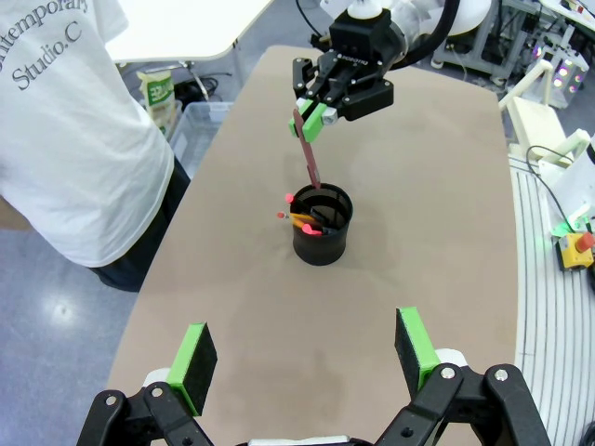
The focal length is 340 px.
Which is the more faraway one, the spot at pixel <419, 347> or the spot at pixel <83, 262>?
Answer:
the spot at pixel <83, 262>
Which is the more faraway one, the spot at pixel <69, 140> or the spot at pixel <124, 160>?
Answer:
the spot at pixel <124, 160>
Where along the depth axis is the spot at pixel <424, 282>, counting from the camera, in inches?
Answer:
approximately 19 in
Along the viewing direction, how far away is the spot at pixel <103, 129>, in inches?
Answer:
approximately 19 in
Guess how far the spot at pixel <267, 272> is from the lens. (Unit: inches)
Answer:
approximately 20 in
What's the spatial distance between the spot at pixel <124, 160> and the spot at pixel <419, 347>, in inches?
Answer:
approximately 24 in
